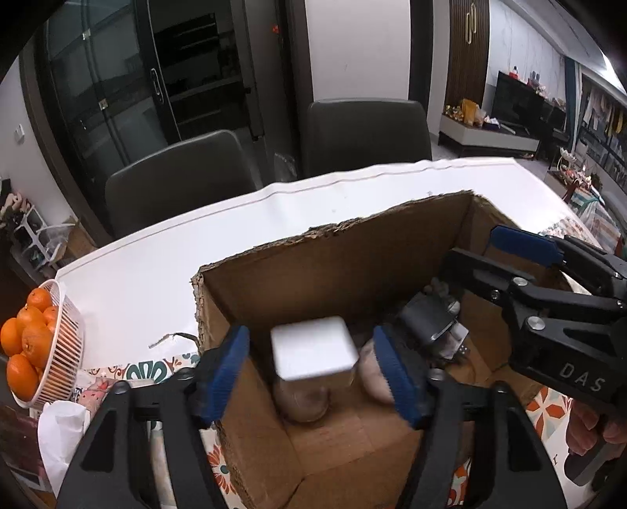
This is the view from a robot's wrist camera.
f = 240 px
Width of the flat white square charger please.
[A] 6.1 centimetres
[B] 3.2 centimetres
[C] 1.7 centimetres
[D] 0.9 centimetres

[A] 6.1 centimetres

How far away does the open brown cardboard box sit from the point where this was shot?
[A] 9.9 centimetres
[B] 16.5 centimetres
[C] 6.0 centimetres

[B] 16.5 centimetres

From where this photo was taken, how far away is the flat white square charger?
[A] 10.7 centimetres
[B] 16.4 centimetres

[B] 16.4 centimetres

